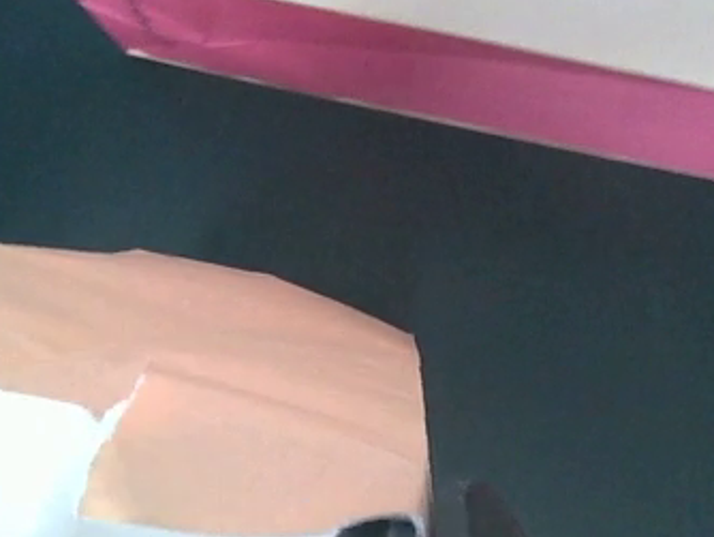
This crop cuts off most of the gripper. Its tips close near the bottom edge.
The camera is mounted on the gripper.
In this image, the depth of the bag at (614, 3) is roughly 27 cm.
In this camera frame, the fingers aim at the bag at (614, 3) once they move up.
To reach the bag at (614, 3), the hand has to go right.
